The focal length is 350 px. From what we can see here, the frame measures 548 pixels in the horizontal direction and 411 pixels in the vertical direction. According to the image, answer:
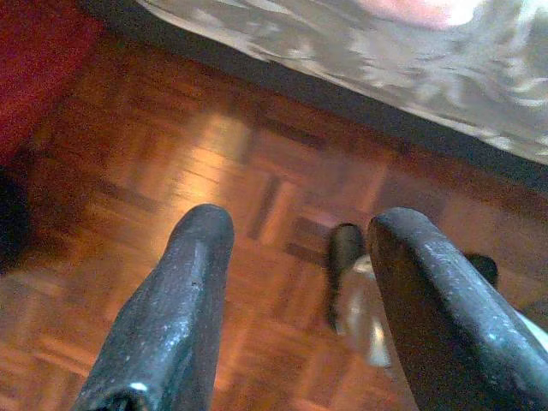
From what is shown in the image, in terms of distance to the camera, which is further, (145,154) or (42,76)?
(145,154)

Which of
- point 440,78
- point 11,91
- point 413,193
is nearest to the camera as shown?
point 440,78

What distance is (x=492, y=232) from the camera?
0.68 m

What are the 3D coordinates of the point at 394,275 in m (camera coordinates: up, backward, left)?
(-0.018, -0.087, -0.030)

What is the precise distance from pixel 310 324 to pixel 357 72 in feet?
1.56

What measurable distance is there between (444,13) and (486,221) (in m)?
0.53

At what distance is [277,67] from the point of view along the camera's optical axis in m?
0.51

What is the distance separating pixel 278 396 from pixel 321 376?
0.311 ft

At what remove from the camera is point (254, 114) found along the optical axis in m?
0.68

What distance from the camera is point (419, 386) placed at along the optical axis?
71 millimetres

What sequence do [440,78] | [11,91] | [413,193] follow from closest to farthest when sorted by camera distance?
[440,78], [11,91], [413,193]

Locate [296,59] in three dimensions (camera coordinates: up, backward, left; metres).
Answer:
(0.196, -0.459, -0.027)

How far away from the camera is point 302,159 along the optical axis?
68.2 cm

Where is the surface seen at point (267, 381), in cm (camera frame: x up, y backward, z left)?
(-35.0, -68.1, 1.8)

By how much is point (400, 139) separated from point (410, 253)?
0.66m

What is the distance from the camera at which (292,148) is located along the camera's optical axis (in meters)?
0.68

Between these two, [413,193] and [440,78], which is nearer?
[440,78]

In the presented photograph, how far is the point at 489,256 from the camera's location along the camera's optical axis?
681 millimetres

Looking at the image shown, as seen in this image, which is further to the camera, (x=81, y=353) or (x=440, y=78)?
(x=81, y=353)

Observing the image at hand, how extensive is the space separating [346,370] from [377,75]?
1.822ft

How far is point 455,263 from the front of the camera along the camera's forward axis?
69 mm

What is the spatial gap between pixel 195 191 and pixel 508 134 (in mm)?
523

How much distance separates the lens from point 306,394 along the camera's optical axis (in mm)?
685
